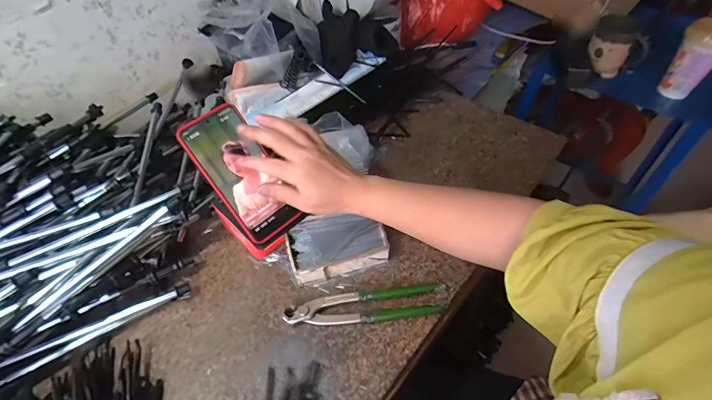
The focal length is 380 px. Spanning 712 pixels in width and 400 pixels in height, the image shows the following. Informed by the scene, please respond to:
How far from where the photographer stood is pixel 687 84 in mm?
780

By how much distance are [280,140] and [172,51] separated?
18.89 inches

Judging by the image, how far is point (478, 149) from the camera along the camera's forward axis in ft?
2.089

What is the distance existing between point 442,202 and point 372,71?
405mm

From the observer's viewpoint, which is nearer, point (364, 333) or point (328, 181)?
point (328, 181)

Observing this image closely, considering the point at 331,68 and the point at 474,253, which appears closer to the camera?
the point at 474,253

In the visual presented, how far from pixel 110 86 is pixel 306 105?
352 millimetres

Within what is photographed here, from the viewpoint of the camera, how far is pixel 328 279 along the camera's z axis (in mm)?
498

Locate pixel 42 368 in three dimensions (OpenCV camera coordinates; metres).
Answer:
(-0.367, 0.197, 0.442)

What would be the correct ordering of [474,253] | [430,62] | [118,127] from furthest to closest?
[430,62], [118,127], [474,253]

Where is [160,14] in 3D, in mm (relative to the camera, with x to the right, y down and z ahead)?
(-352, -334, 679)

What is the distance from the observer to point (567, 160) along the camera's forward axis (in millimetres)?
1518

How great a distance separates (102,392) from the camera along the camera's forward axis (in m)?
0.409

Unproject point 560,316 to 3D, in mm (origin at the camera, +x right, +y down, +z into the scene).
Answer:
(177, 100, 326)

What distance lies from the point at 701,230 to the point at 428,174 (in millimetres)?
959

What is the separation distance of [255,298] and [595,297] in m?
0.378

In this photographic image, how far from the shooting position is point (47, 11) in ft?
1.834

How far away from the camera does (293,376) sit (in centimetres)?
42.8

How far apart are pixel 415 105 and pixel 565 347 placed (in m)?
0.510

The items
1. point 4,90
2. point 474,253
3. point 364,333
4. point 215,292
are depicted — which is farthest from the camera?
point 4,90

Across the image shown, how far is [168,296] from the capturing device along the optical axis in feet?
1.574

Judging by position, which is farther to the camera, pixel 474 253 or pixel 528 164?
pixel 528 164

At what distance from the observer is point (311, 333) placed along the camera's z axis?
45.7cm
